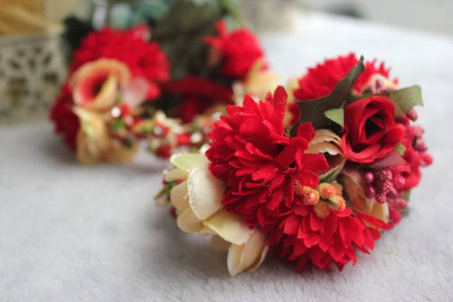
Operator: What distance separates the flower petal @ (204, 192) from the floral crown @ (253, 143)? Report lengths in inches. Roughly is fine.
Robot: 1 inch
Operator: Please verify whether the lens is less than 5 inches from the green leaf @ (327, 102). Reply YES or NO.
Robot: NO
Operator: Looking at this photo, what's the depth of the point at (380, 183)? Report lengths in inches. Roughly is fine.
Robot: 8 inches
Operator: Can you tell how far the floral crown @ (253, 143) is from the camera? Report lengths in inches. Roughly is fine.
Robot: 8 inches
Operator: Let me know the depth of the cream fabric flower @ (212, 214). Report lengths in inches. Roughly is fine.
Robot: 8 inches
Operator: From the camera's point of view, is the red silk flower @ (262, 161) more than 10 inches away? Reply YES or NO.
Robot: NO
